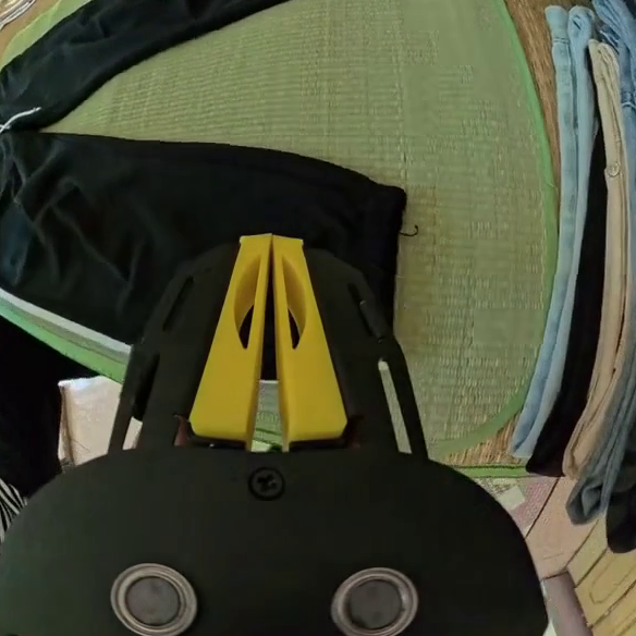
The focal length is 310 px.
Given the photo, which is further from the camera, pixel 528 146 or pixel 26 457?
pixel 26 457

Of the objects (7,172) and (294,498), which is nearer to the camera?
(294,498)

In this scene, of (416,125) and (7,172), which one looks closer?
(416,125)

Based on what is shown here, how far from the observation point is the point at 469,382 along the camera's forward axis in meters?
0.219

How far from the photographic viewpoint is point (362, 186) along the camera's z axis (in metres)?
0.213

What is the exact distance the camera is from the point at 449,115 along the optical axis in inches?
7.95

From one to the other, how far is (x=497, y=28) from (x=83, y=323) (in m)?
0.528

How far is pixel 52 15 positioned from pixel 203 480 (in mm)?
868

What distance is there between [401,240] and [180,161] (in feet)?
0.686

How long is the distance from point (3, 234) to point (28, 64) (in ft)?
1.189

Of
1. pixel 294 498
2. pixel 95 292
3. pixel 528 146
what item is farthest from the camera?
pixel 95 292

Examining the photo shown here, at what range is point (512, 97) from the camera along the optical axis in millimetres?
190

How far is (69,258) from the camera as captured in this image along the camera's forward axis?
0.269 meters

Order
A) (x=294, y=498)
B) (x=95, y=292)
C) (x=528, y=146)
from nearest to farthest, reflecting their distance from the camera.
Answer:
(x=294, y=498) → (x=528, y=146) → (x=95, y=292)

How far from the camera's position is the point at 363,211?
21.2 cm

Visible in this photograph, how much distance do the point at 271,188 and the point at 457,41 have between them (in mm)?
225

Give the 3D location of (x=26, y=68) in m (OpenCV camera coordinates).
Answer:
(-0.550, -0.447, 0.265)

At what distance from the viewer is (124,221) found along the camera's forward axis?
0.254 metres

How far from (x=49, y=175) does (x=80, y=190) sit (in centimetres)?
7.3

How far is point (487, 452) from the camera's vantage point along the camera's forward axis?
22.2 cm

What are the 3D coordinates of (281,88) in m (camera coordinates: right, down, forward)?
(-0.027, -0.202, 0.220)

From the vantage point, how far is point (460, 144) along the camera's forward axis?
20.4cm

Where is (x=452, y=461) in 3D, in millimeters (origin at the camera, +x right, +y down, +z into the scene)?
(107, 115, 224)
